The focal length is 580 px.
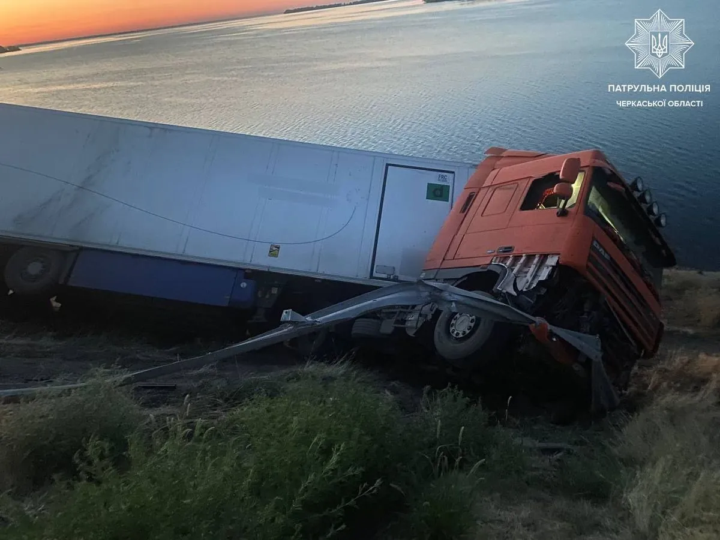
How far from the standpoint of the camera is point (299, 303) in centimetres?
877

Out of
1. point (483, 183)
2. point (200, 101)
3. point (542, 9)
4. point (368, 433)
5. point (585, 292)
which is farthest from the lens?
point (542, 9)

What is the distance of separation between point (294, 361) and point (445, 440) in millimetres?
4125

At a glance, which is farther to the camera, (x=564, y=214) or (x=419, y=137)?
(x=419, y=137)

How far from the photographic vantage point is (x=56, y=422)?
157 inches

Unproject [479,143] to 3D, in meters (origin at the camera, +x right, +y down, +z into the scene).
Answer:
(3.40, -3.60, 16.48)

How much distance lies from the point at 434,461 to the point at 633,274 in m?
3.37

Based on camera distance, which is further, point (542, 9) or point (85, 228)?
point (542, 9)

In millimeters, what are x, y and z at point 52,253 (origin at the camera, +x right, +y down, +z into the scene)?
(-4669, -251, 8773)

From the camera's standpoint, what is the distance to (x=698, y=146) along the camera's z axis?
662 inches

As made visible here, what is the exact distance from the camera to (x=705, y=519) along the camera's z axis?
3.10 m

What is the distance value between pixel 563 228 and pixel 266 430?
143 inches

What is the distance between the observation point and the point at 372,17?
53.7m

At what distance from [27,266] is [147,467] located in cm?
731

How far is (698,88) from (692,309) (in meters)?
9.68

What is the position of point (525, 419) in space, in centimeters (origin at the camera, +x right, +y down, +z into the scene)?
(170, 154, 596)

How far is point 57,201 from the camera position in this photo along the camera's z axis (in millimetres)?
8898

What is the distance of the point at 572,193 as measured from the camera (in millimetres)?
5836

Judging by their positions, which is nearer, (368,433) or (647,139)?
(368,433)

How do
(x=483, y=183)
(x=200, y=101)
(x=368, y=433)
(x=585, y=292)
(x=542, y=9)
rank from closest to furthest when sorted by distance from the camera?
(x=368, y=433) < (x=585, y=292) < (x=483, y=183) < (x=200, y=101) < (x=542, y=9)

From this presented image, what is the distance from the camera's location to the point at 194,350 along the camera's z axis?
819 centimetres

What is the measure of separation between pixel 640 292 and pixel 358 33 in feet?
128

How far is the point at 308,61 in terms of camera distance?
29.5 metres
